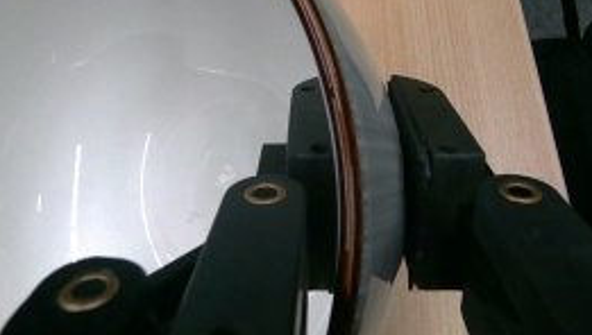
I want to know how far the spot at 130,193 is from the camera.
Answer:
18.8 centimetres
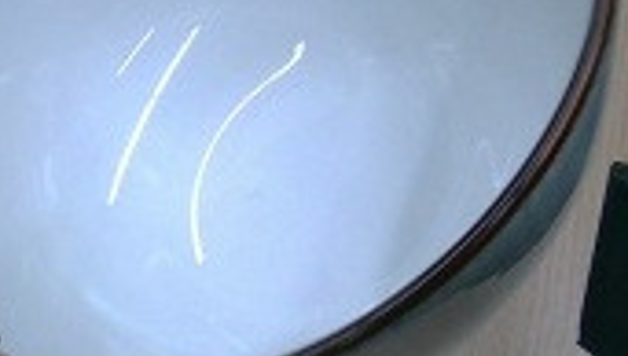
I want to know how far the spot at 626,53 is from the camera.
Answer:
26.6 centimetres
